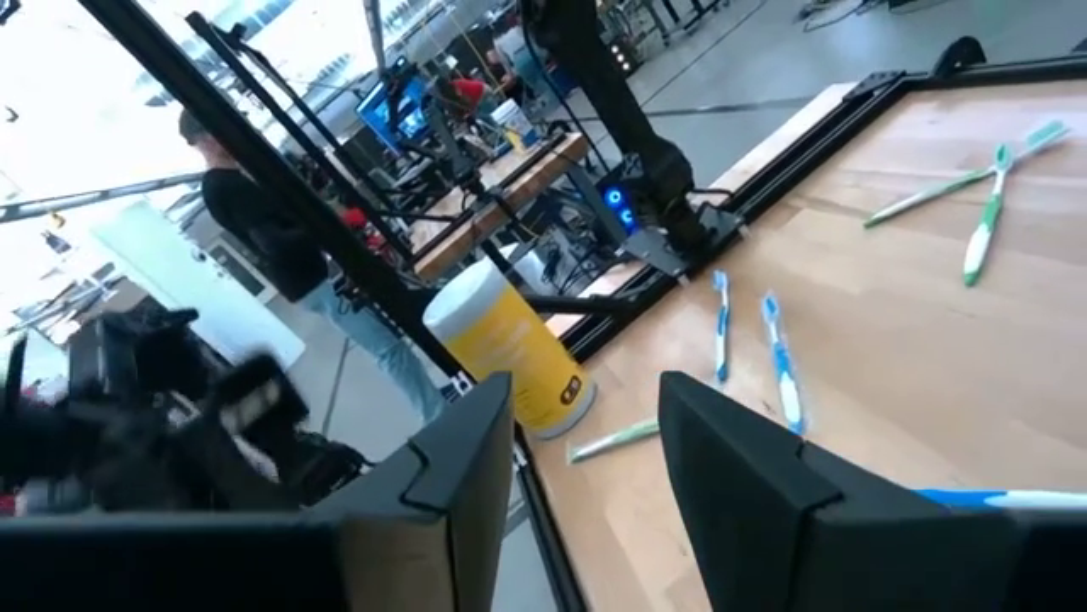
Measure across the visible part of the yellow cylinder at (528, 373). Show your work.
Actual size: about 23.0 cm
Endpoints: (449, 282), (573, 424)
Size in the image = sqrt((573 - 449)^2 + (424 - 282)^2) = 189 px
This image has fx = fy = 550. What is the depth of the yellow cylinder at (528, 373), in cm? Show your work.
Depth = focal length * actual size / size in the image = 550 * 23.0 / 189 = 66.9 cm
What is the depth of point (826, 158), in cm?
77.1
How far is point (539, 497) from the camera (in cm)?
62.2
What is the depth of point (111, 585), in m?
0.035
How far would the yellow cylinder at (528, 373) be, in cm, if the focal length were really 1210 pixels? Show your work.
Depth = focal length * actual size / size in the image = 1210 * 23.0 / 189 = 147.2 cm
